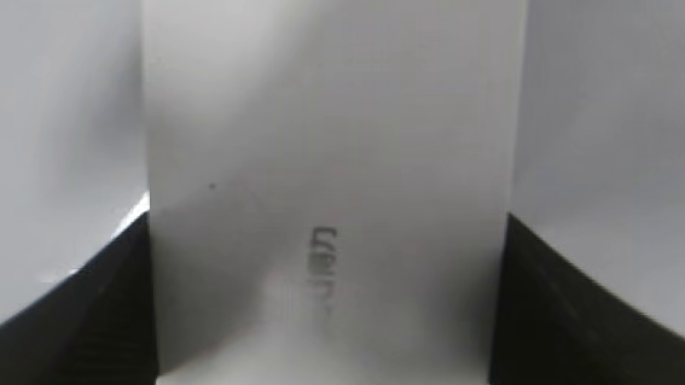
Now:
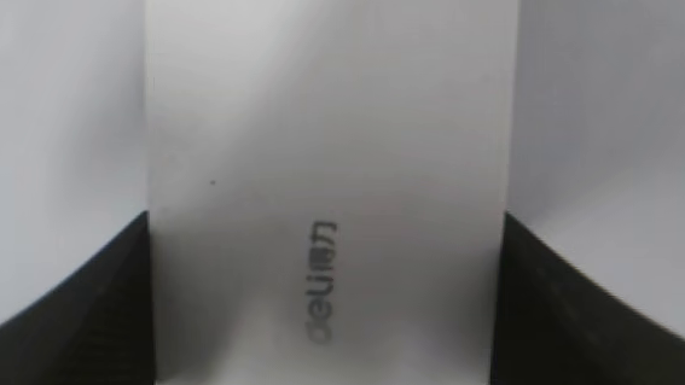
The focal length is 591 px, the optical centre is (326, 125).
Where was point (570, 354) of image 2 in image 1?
on the gripper
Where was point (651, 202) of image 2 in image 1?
out of view
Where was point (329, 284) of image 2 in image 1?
moved
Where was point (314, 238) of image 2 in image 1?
moved
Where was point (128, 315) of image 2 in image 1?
on the gripper
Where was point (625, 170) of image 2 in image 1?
out of view
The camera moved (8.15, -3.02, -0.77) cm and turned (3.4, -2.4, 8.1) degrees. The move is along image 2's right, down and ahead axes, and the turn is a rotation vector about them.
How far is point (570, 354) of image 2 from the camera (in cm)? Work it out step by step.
Match in image 1: it moves with the camera, so can't triangulate
Depth ≈ 7.8 cm
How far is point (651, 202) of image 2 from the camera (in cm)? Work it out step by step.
Match in image 1: out of view, so can't triangulate
Depth ≈ 14.3 cm
